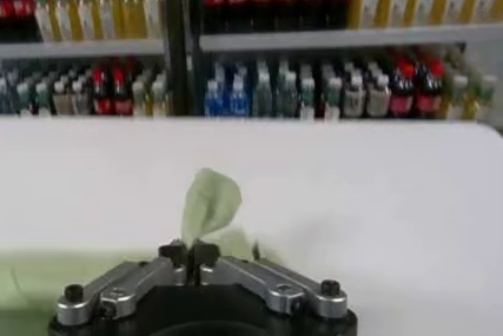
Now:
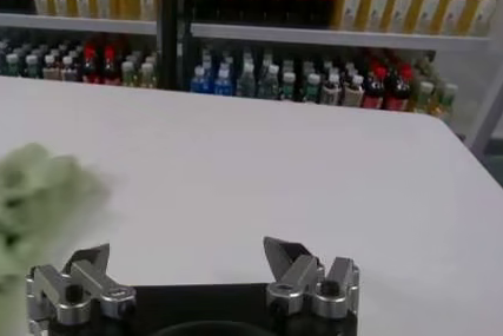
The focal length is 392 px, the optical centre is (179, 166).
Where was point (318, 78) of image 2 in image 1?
[339, 82]
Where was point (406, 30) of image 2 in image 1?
[433, 22]
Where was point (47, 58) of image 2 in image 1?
[57, 85]
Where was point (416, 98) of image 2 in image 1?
[450, 94]
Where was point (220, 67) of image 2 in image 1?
[234, 80]
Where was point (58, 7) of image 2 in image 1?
[64, 34]
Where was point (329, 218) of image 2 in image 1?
[370, 272]
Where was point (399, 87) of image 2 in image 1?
[430, 85]
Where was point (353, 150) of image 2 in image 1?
[391, 176]
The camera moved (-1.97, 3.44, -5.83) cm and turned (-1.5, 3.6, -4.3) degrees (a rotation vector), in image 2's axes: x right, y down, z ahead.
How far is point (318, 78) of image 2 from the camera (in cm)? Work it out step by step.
In image 1: (339, 82)
Lens distortion: small
With the camera's turn undone = (339, 82) rotated by (1.5, -3.6, 4.3) degrees = (318, 84)
Parallax in y = 84 - 78 = 6 px, too small to triangulate
Depth: about 127.0 cm
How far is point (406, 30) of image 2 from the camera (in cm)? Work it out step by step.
In image 1: (433, 22)
Lens distortion: small
With the camera's turn undone = (433, 22) rotated by (1.5, -3.6, 4.3) degrees = (411, 34)
Parallax in x = 411 - 406 = 5 px, too small to triangulate
Depth: about 116.6 cm
